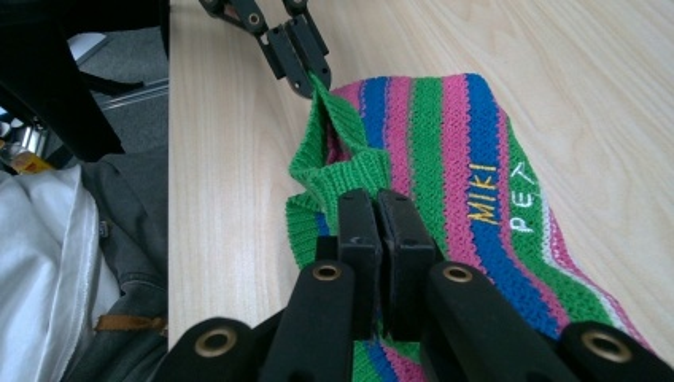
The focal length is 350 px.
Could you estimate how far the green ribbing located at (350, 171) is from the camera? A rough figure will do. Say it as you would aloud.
Thirteen centimetres
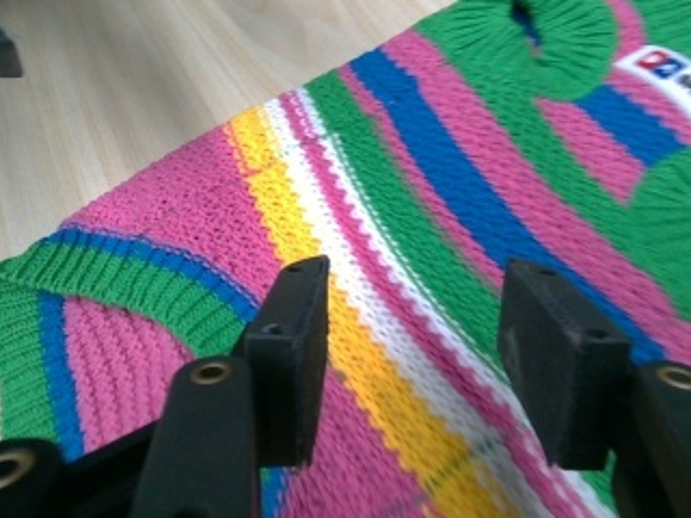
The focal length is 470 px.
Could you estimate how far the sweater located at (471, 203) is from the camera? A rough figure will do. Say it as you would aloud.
Fourteen centimetres
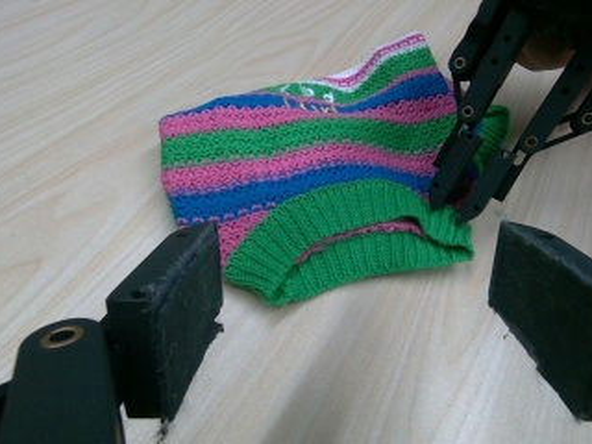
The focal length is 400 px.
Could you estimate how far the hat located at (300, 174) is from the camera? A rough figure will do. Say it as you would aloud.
Twenty centimetres
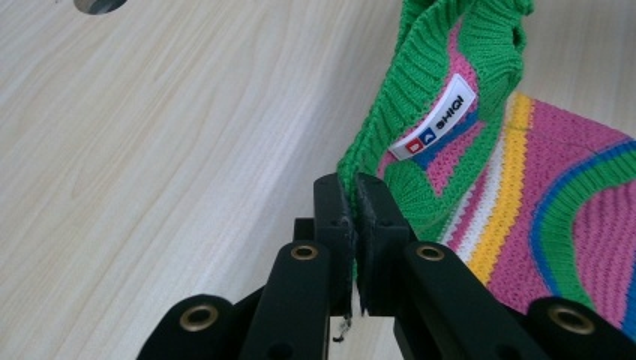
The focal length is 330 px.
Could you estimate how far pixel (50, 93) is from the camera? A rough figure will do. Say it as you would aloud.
Twenty-four centimetres
